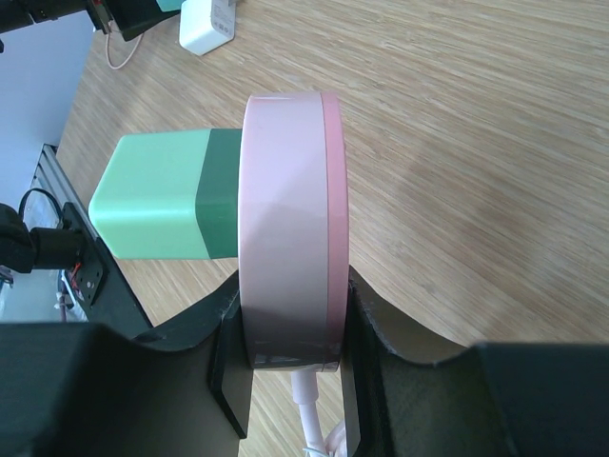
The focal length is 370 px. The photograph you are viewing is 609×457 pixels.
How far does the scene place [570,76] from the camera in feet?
0.668

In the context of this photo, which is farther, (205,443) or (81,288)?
(81,288)

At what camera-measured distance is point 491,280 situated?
0.720 ft

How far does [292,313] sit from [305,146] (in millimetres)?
44

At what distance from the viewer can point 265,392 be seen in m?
0.323

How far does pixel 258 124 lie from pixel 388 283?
0.187 metres

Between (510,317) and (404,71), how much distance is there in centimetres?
17.9

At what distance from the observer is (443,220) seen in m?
0.240

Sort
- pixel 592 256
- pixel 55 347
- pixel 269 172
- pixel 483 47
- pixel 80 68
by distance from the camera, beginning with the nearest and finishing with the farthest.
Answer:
pixel 55 347
pixel 269 172
pixel 592 256
pixel 483 47
pixel 80 68

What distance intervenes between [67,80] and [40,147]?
0.148 metres

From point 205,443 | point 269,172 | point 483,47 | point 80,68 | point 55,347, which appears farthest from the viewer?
point 80,68

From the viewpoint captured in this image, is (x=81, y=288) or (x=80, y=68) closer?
(x=81, y=288)

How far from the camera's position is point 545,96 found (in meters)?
0.210

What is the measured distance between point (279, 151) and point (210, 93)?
0.355 m

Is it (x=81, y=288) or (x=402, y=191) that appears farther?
(x=81, y=288)

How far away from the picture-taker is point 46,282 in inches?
26.50

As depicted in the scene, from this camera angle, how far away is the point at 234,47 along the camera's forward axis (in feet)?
1.291

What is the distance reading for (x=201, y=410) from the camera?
0.067 meters

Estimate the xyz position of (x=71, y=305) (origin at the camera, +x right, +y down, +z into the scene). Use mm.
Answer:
(-370, 122, 583)

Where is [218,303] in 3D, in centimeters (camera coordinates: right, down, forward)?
(-2.3, 2.0, 9.7)

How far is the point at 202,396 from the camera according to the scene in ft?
0.222

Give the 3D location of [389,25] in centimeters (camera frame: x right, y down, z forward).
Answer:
(6.3, -15.2, 27.8)

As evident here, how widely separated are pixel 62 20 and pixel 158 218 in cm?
76.2
